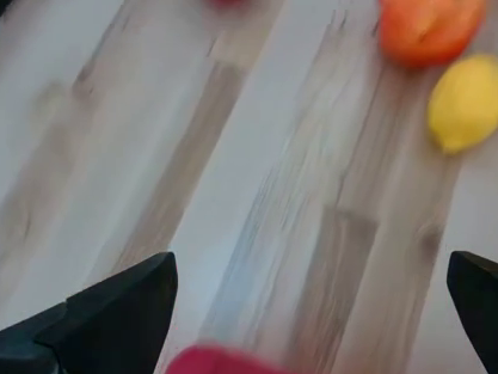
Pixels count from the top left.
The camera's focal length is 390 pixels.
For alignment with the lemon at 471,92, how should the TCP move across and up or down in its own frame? Right 11.7 centimeters, then up 3.9 centimeters.
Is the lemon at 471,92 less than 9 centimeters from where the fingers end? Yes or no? No.
